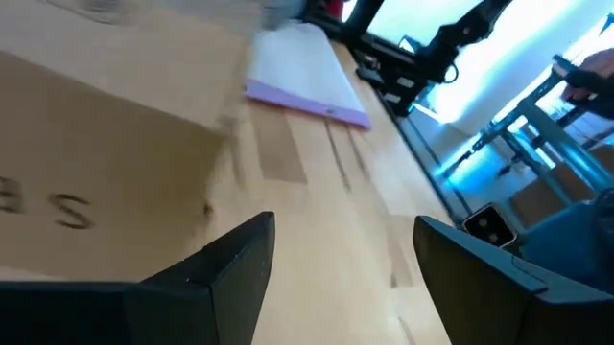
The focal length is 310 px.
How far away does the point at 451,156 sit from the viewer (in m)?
2.668

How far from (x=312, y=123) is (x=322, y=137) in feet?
0.076

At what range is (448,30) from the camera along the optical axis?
63.9cm

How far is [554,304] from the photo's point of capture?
0.050 m

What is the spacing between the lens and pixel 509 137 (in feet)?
8.312

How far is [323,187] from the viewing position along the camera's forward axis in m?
0.301

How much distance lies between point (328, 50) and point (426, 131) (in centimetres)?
250.2

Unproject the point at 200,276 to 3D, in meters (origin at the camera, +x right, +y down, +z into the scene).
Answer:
(-0.022, 0.020, 0.061)

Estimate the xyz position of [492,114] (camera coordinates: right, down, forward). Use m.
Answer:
(1.724, -0.574, 2.900)

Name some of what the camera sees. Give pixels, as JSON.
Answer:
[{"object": "box", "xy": [96, 144]}]

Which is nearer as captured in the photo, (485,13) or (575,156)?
(485,13)

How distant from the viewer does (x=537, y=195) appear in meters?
2.380

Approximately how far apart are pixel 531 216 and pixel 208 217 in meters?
2.822

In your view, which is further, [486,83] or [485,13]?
[486,83]

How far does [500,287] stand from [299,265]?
0.589ft

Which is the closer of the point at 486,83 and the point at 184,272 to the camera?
the point at 184,272

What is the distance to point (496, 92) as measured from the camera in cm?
280.3

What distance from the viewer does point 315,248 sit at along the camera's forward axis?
247 millimetres
